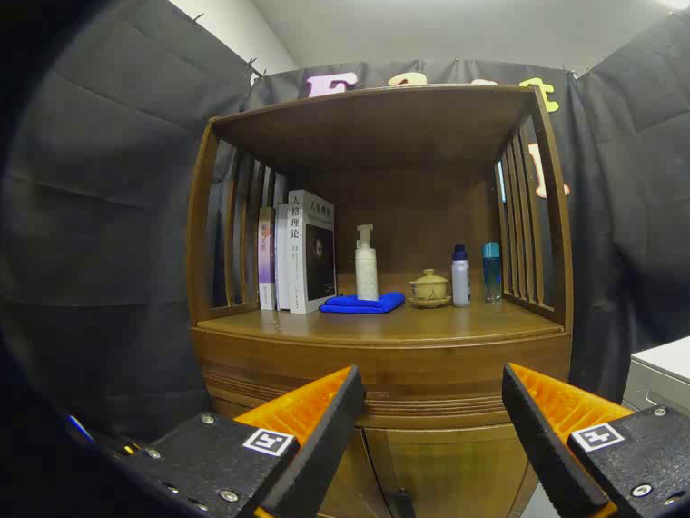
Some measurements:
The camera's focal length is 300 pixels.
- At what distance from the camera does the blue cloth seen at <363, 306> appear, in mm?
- Roughly 518 millimeters.
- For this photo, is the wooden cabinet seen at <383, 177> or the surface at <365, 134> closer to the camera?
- The surface at <365, 134>.
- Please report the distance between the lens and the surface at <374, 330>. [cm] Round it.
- Roughly 37 centimeters.
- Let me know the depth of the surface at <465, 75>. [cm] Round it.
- Roughly 114 centimeters.
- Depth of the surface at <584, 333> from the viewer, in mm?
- Roughly 881 millimeters.
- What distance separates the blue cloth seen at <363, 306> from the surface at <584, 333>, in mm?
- Roughly 1010 millimeters.
